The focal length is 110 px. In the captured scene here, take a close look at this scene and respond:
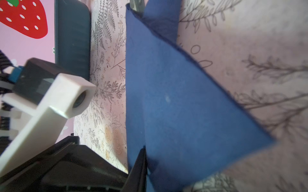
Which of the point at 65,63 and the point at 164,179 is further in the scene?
the point at 65,63

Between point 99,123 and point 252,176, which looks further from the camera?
point 99,123

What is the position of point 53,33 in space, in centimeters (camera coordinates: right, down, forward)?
(-48.1, -27.5, 52.7)

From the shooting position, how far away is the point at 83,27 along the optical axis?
0.829 ft

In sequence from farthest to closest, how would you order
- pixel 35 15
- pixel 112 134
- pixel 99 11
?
pixel 35 15 > pixel 99 11 > pixel 112 134

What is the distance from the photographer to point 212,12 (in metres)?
0.064

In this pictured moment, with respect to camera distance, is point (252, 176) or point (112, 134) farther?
point (112, 134)

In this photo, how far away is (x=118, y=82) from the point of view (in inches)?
6.36

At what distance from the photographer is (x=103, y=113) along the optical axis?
0.689 feet

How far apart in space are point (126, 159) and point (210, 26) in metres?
0.161

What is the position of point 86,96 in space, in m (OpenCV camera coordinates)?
(-0.064, 0.002, 0.105)

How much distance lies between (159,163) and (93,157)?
7.9 centimetres

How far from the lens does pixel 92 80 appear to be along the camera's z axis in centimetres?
26.4

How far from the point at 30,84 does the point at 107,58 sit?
0.397 feet

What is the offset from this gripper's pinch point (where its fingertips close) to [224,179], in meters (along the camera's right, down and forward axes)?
(0.042, -0.004, -0.033)

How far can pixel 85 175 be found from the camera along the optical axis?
3.73 inches

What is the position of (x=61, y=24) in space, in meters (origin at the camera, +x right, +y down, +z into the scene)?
(-0.187, -0.133, 0.221)

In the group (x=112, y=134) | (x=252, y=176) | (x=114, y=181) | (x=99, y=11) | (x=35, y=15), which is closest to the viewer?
(x=252, y=176)

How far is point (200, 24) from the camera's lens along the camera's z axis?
0.069 m

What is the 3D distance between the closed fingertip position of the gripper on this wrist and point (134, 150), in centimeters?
2.4

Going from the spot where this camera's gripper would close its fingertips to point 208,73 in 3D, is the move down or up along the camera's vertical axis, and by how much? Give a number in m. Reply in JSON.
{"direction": "up", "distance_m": 0.062}

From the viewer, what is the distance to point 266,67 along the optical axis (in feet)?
0.160

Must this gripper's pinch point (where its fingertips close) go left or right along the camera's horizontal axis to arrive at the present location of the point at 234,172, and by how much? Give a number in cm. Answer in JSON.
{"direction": "right", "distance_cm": 4.5}

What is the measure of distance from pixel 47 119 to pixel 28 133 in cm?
1.3

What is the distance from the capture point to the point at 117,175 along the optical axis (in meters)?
0.107

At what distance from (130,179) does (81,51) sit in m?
0.288

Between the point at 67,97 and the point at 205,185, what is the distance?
11.5 centimetres
